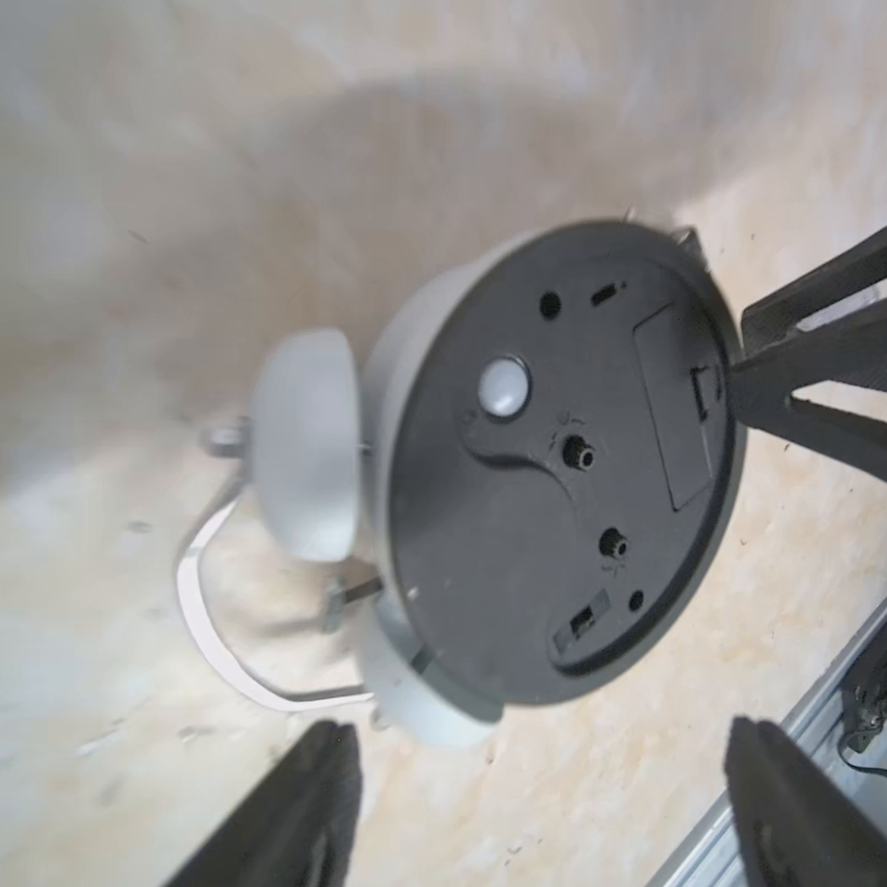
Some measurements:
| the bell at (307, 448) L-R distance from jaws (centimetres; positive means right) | -3.8 |
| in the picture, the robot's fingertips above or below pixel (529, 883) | above |
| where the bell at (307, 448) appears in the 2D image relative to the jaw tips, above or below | above |
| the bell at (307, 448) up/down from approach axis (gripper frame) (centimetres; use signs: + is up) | 3.8 |
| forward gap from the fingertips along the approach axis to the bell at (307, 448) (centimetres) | 2.3 |
